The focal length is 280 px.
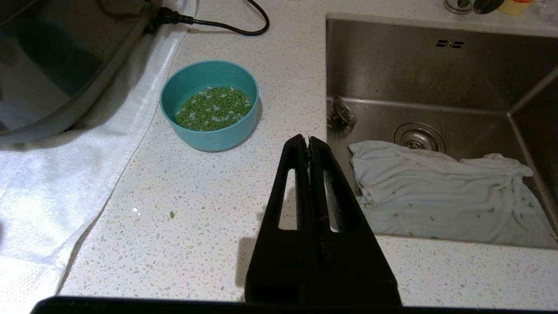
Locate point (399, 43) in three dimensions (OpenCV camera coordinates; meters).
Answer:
(0.227, -0.215, 0.527)

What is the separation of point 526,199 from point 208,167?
2.069 feet

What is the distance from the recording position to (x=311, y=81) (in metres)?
0.410

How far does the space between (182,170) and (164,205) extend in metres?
0.046

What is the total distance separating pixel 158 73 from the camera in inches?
16.26

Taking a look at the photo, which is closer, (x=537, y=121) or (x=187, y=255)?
(x=187, y=255)

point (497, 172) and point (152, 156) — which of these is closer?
point (152, 156)

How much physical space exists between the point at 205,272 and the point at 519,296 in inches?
12.49

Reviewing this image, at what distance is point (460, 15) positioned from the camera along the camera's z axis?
49.7 cm

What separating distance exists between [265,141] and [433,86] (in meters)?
0.450

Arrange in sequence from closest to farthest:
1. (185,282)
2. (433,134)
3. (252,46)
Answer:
1. (185,282)
2. (252,46)
3. (433,134)

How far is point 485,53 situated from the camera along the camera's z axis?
53.2 cm

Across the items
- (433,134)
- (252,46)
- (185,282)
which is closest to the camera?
(185,282)

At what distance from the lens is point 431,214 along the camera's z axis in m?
0.545

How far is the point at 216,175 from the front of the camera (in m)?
0.335

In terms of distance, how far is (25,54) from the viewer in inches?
9.17

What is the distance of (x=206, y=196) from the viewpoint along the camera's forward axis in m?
0.322

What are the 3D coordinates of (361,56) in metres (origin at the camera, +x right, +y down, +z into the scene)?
(0.162, -0.201, 0.557)

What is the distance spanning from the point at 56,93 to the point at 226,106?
17.5cm

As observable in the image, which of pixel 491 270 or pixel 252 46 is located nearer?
pixel 491 270

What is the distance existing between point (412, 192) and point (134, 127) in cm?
50.4

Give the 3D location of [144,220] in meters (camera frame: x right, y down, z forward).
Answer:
(-0.149, 0.069, 0.305)

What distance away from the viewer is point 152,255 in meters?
0.288
